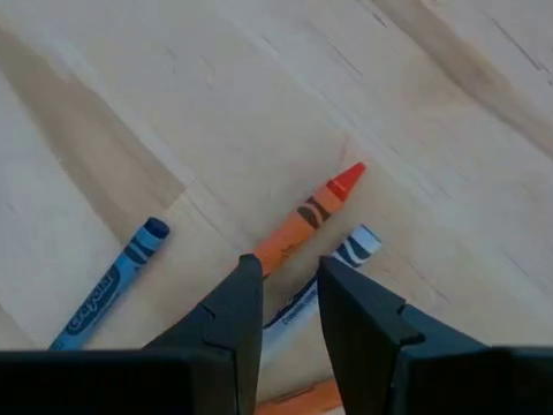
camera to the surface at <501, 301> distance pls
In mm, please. The depth is 115 millimetres.
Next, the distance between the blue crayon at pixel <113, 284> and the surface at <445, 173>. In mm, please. I get 111 millimetres.
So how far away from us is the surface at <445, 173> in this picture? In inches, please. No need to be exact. That's 5 inches.
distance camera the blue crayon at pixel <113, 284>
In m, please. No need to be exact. Around 0.12 metres.
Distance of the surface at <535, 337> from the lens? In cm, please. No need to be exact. Approximately 11 centimetres.
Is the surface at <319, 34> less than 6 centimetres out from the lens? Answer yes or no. No
